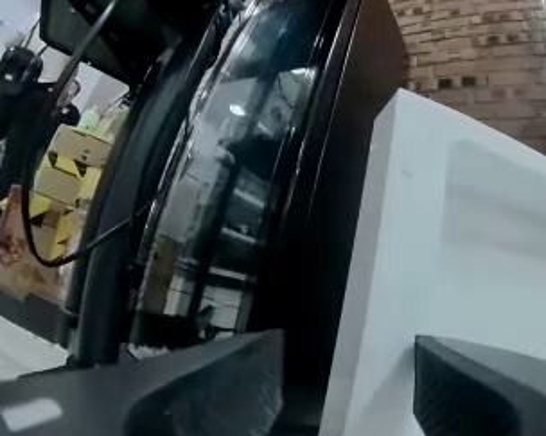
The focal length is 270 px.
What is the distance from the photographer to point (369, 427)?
8.9 cm

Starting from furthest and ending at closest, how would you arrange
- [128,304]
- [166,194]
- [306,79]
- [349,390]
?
1. [166,194]
2. [306,79]
3. [128,304]
4. [349,390]

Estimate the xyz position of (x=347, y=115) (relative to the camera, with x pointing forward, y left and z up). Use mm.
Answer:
(434, -123, 177)

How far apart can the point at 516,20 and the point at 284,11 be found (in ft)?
2.511

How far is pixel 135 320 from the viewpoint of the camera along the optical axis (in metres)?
0.529

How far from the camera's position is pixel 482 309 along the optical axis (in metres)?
0.105

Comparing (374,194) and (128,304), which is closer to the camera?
(374,194)

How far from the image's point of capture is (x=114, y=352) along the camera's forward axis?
289 millimetres

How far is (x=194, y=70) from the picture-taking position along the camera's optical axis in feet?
1.070

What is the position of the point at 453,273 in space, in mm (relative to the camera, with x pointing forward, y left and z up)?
(109, -84, -28)

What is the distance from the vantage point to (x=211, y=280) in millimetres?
460

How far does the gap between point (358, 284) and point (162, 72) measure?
362mm

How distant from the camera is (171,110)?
1.034 ft

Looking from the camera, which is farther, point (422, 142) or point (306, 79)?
point (306, 79)

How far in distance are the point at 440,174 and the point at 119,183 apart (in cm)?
31.1

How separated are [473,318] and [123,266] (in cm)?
31.4

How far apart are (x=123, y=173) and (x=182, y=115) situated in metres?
0.098

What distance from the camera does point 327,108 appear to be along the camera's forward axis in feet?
1.281

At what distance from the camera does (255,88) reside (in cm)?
50.6

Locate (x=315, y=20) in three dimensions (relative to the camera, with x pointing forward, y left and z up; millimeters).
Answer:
(456, -64, 387)

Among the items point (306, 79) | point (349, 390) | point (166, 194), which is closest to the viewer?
point (349, 390)

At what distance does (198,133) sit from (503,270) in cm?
59.6
